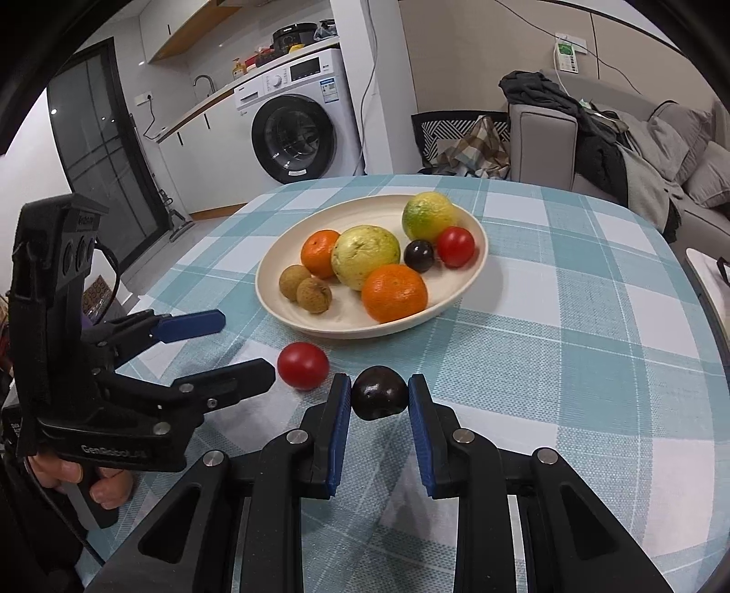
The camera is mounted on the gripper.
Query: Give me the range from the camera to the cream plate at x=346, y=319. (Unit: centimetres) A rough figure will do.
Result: 20 centimetres.
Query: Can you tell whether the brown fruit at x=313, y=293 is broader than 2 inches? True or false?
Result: False.
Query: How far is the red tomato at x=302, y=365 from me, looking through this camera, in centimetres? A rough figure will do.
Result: 16 centimetres.
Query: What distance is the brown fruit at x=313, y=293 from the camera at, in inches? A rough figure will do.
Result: 8 inches.
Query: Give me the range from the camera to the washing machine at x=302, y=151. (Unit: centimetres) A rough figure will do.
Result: 126 centimetres.
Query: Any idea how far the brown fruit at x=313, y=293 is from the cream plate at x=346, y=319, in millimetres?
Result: 31 millimetres.
